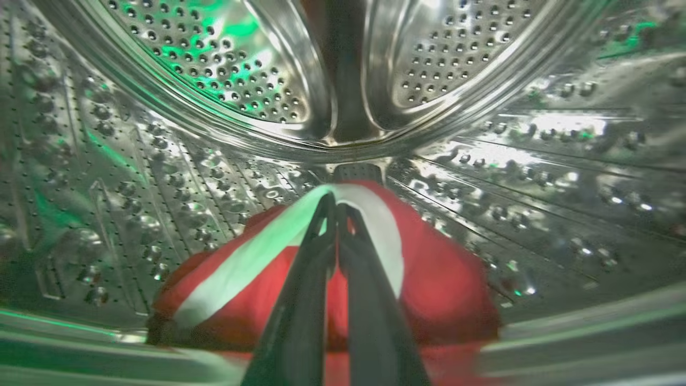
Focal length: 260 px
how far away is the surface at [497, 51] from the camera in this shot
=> 0.309 m from the camera.
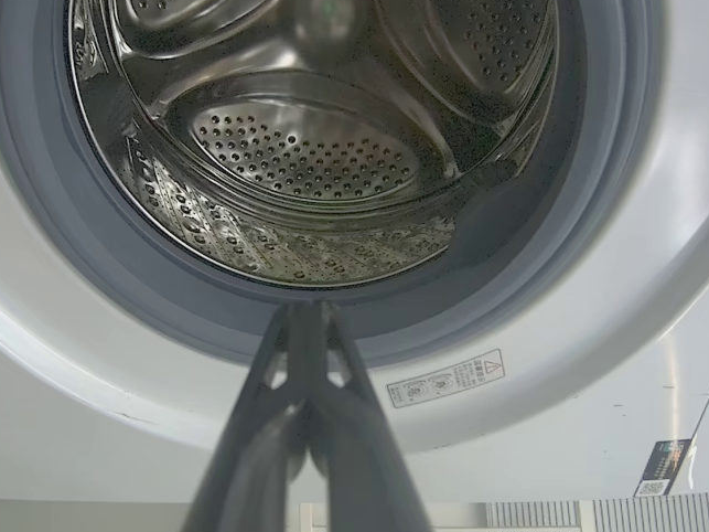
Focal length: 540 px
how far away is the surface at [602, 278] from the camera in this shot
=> 0.339 m from the camera.
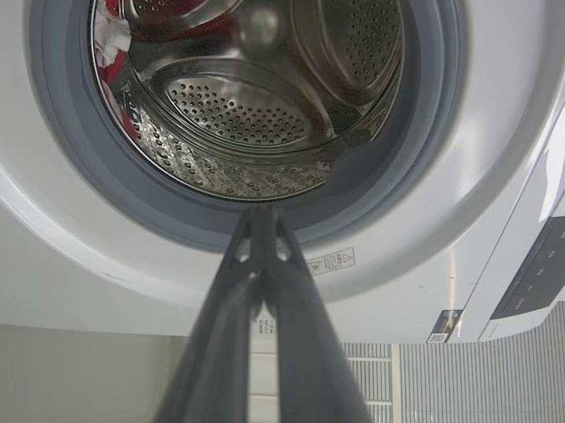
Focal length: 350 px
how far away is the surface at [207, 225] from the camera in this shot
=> 0.376 m from the camera.
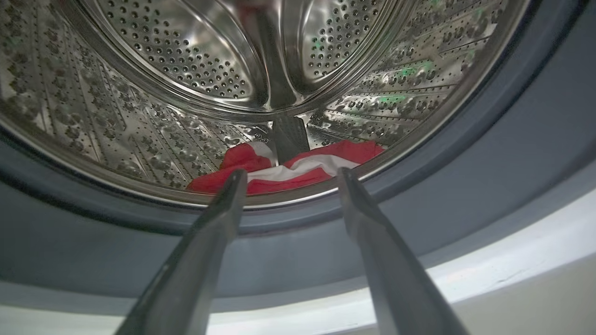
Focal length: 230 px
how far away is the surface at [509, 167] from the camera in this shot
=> 0.131 m from the camera.
